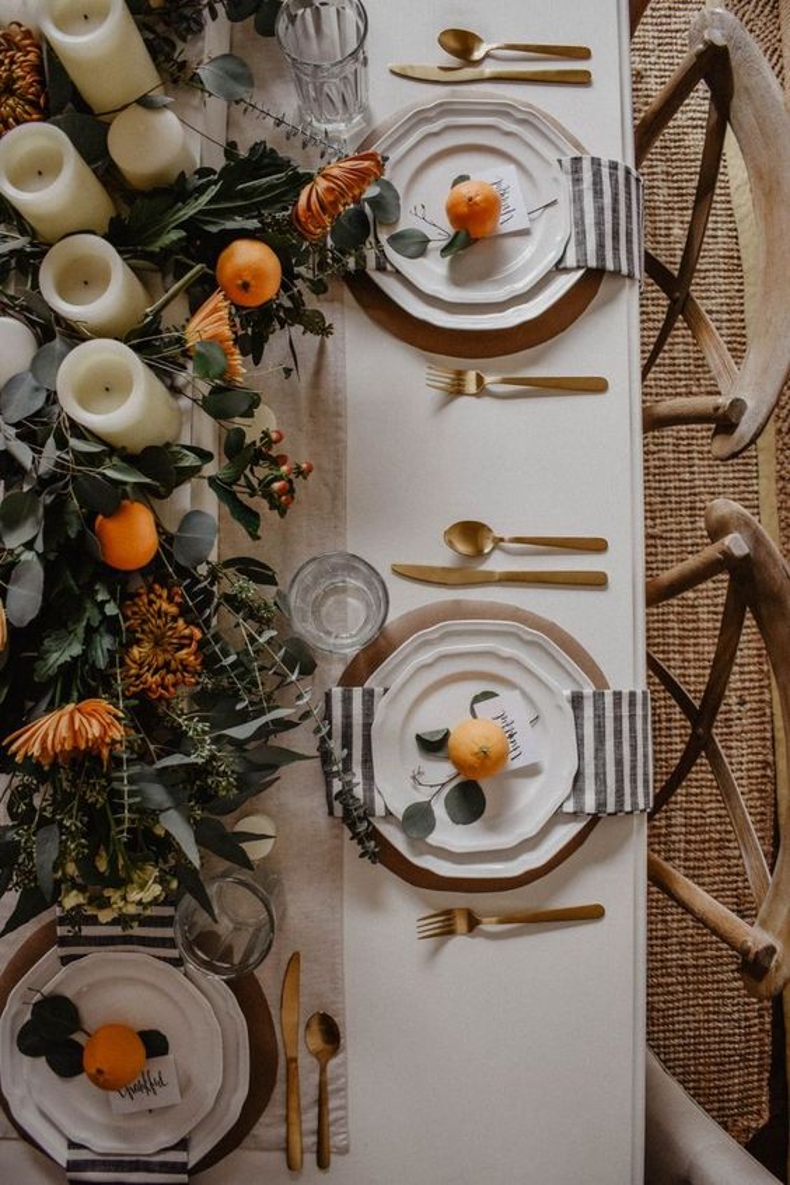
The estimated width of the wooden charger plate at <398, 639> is 0.31 metres.
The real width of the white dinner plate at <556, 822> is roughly 0.27 metres.
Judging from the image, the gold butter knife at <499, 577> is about 0.23 metres long.
